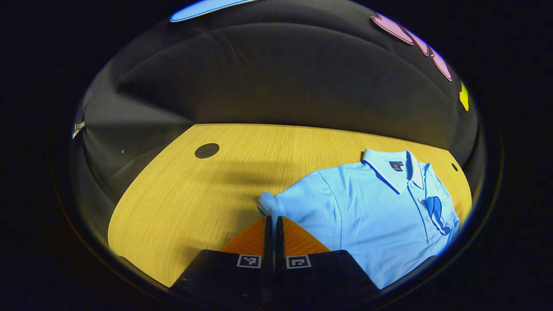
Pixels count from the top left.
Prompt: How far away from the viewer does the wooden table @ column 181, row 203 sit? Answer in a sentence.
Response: From the lens, the wooden table @ column 181, row 203 is about 14 cm away.

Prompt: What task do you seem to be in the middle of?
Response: I seem to be handling a piece of clothing on a table, perhaps to fold or straighten it.

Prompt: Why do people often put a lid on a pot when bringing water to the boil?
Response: The lid keeps heat and steam in, so the water boils sooner.

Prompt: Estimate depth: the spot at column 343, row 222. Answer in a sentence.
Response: The distance between the lens and the spot at column 343, row 222 is 13 cm.

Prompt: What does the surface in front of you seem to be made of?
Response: It seems to be made of light-coloured wood, or something with a wood-grain finish.

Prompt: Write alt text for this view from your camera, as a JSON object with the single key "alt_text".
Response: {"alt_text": "Fisheye view of a light blue polo shirt lying on a wood-grain table, with a gripper's two fingers at the bottom edge."}

